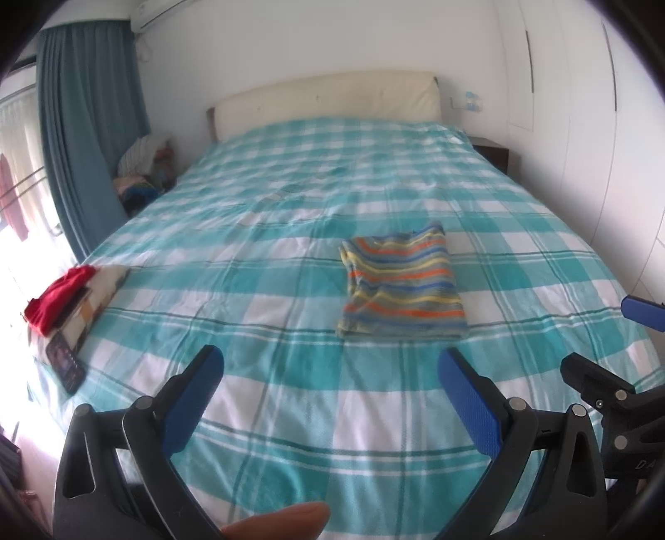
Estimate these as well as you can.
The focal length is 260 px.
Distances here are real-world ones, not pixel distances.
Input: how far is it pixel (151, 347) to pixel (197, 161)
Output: Around 1.72 m
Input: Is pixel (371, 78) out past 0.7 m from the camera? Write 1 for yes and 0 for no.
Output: 1
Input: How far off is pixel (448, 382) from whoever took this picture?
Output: Around 0.10 m
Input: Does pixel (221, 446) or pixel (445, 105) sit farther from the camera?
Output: Pixel (445, 105)
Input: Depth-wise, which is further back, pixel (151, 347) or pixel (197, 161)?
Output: Pixel (197, 161)
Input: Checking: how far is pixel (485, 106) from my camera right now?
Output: Around 1.38 m
